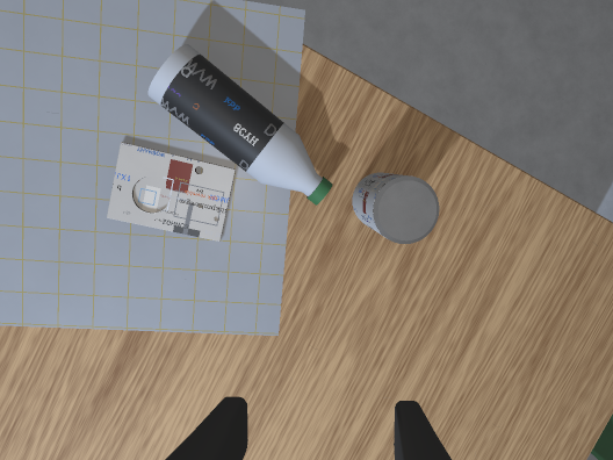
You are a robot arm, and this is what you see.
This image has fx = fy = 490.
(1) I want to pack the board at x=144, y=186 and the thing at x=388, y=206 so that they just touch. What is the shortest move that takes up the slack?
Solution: 137mm
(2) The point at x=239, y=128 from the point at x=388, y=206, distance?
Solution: 166mm
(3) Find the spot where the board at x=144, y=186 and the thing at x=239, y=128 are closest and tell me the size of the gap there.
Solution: 14mm
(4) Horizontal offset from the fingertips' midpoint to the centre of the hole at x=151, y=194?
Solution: 140mm
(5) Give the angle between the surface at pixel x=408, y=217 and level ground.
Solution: 0 deg
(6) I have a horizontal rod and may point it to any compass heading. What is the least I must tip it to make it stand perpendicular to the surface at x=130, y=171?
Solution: 90 deg
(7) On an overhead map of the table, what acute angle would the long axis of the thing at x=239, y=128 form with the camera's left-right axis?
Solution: 38 deg
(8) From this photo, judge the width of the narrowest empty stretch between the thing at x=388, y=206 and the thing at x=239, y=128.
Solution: 31mm
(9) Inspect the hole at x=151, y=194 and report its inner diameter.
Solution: 40mm
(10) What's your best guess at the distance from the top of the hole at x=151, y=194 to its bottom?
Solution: 5mm
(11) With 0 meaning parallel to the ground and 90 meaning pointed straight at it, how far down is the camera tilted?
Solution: 81 deg
